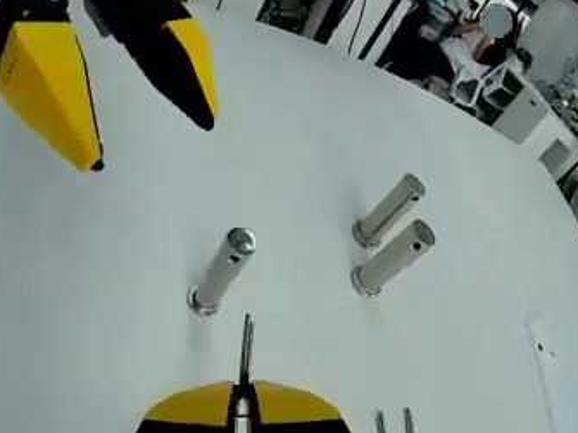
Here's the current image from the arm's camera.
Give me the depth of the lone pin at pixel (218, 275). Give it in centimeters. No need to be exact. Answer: 16
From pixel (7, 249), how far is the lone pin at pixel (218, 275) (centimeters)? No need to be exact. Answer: 12
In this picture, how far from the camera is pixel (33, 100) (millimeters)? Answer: 82
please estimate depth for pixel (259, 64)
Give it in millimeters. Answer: 390
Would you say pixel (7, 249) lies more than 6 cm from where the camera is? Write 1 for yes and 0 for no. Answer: 1
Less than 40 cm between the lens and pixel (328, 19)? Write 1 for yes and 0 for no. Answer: 0
